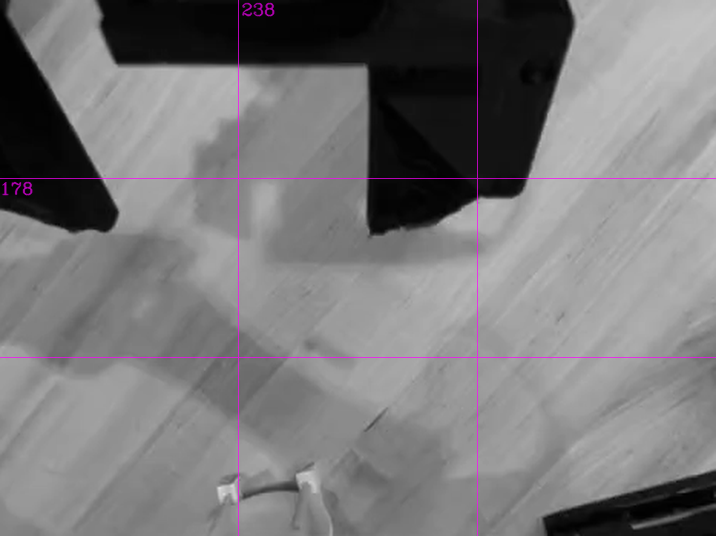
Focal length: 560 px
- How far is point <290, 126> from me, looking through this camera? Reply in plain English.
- The photo places point <290, 126> at a depth of 0.444m.
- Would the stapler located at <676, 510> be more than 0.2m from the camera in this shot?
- Yes
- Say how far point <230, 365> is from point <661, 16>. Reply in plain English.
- Straight-line distance, point <230, 365> to point <661, 16>: 0.439m.
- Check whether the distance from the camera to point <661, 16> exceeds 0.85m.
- No
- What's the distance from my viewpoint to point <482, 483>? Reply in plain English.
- Seen from the camera, point <482, 483> lies at a depth of 0.474m.
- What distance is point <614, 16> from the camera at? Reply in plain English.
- The camera sees point <614, 16> at a depth of 0.422m.
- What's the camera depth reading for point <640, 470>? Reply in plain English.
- The photo places point <640, 470> at a depth of 0.466m.
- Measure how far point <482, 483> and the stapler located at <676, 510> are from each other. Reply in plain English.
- Between point <482, 483> and the stapler located at <676, 510>, the distance is 0.156m.
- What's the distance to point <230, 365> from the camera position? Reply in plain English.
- Point <230, 365> has a depth from the camera of 0.472m.
